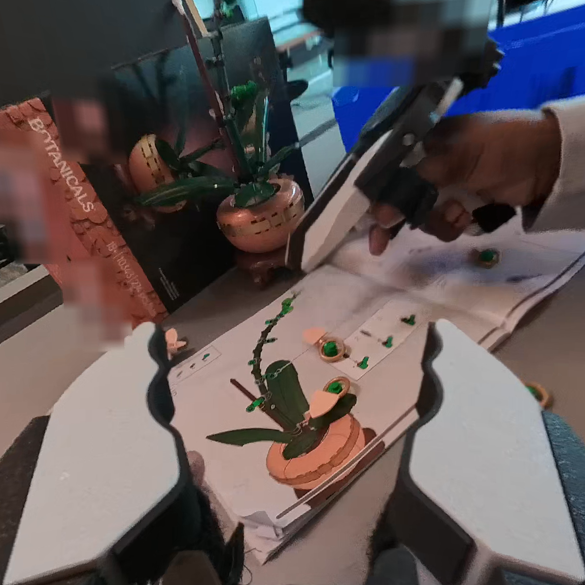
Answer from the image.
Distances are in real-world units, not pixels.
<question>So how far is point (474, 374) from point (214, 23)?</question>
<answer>346 mm</answer>
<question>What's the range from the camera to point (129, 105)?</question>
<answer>339 mm</answer>
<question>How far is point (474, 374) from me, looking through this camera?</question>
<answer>94 mm</answer>
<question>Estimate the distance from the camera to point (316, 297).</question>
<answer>340 mm</answer>
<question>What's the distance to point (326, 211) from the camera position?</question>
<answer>249 mm</answer>
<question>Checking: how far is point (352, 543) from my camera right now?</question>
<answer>165 mm</answer>
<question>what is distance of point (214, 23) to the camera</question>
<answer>338 mm</answer>
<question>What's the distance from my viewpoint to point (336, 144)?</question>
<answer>717 mm</answer>
